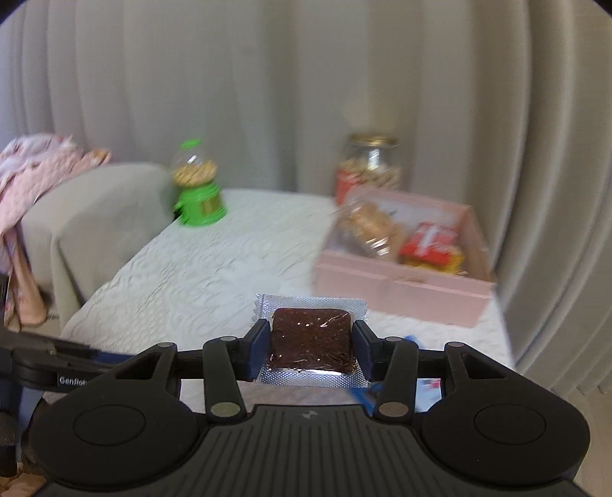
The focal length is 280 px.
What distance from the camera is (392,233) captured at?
1.220 ft

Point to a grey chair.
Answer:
[84,214]

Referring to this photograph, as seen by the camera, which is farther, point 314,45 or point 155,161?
point 155,161

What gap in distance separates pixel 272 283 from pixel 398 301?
155 millimetres

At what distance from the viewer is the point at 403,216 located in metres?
0.456

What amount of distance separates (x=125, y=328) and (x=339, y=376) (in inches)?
11.34

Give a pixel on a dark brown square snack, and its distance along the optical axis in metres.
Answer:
[310,340], 0.120 metres

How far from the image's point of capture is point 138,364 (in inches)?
2.76

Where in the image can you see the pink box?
(401, 283)

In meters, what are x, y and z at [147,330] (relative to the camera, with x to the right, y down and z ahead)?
(-0.187, 0.091, 0.285)

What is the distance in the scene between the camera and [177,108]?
20.29 inches

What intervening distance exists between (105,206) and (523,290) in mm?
801

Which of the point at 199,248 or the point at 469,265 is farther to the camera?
the point at 199,248

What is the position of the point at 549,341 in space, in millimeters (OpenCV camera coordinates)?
(603, 230, 519)

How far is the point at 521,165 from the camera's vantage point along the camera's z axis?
0.391 m

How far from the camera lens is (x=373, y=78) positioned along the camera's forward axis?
457 mm

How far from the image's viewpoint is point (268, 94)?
1.664ft

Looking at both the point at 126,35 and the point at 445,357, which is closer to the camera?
the point at 445,357

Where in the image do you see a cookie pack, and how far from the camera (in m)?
(369,225), 0.352 m

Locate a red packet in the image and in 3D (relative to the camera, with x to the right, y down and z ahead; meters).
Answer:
(430, 241), at (0.159, -0.013, 0.362)

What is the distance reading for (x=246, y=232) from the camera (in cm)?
46.3

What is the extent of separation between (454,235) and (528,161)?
0.666 feet
